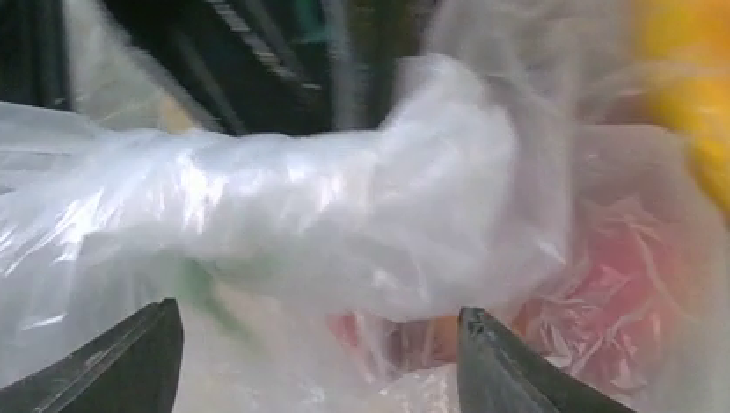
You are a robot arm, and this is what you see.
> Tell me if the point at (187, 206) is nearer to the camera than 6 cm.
Nope
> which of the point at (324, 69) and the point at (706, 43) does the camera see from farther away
The point at (706, 43)
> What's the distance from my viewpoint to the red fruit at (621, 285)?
23.0 cm
